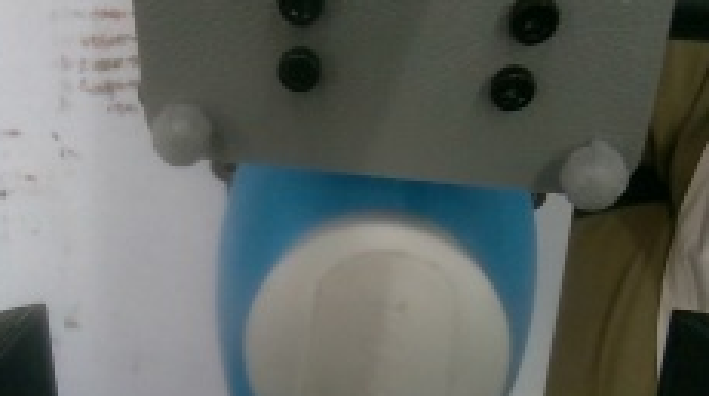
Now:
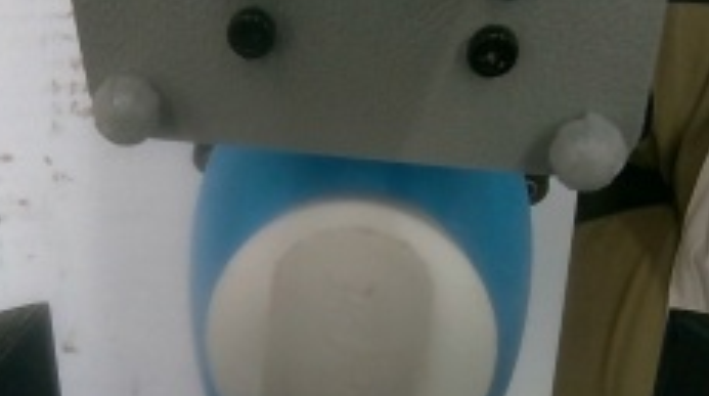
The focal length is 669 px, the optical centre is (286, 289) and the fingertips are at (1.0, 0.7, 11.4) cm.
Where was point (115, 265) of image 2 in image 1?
[119, 242]
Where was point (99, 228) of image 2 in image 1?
[105, 205]
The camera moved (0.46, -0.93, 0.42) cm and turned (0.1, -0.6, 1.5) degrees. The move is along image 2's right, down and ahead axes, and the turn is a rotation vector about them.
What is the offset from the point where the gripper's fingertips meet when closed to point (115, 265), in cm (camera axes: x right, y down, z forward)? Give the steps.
In image 1: (119, 242)
Lens distortion: small, but the point shifts too little to triangulate reliably
Depth by eye ≈ 34.7 cm
Right of the camera = (x - centre x) * depth / focal length = (115 - 286) * 34.7 / 669 = -8.9 cm
Down from the camera = (y - centre y) * depth / focal length = (265 - 289) * 34.7 / 669 = -1.2 cm
Offset = (right, down, depth) - fingertips = (-8.9, -1.2, 34.7) - (1.0, 0.7, 11.4) = (-9.9, -1.9, 23.3) cm
Would the fingertips close on that exact spot? no
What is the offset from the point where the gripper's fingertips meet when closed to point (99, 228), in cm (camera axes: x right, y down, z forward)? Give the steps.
In image 1: (105, 205)
Lens distortion: small
Corrected for the turn = (105, 205) rotated by (-0.1, 0.6, -1.5) degrees = (110, 211)
Shift in y = 211 - 228 = -17 px
Pixels from centre = 211 - 289 = -78 px
Depth = (focal length * move down - pixels from centre * move ahead) / shift = (669 * (-0.93) - (-78) * 0.42) / (-17) = (-622.17 - (-32.76)) / (-17) = -589.41 / (-17) = 34.7 cm
Right of the camera = (x - centre x) * depth / focal length = (99 - 286) * 34.7 / 669 = -9.7 cm
Down from the camera = (y - centre y) * depth / focal length = (228 - 289) * 34.7 / 669 = -3.2 cm
Offset = (right, down, depth) - fingertips = (-9.7, -3.2, 34.7) - (1.0, 0.7, 11.4) = (-10.7, -3.9, 23.3) cm
Would the fingertips close on that exact spot? no
